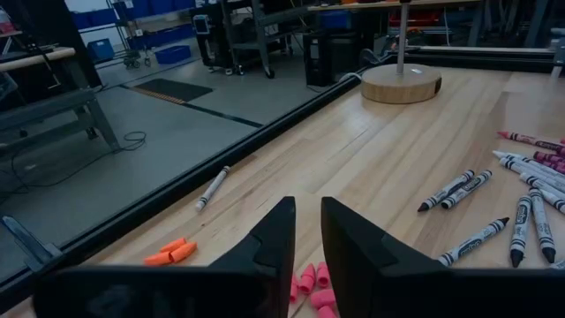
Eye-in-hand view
- the silvery-grey crayon at [463, 177] left-right relation to gripper: right
- the silvery-grey crayon at [463, 177] depth value: 11.9 inches
- fingertips to the silvery crayon at [524, 202] along approach axis: 5.4 inches
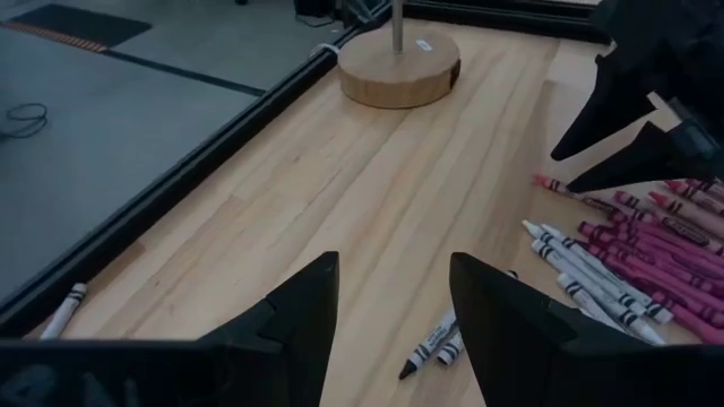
- the silvery crayon at [454, 348] left-right relation to gripper: right
- the silvery crayon at [454, 348] depth value: 8.5 inches
- fingertips to the silvery-grey crayon at [446, 327] along approach axis: 3.5 inches
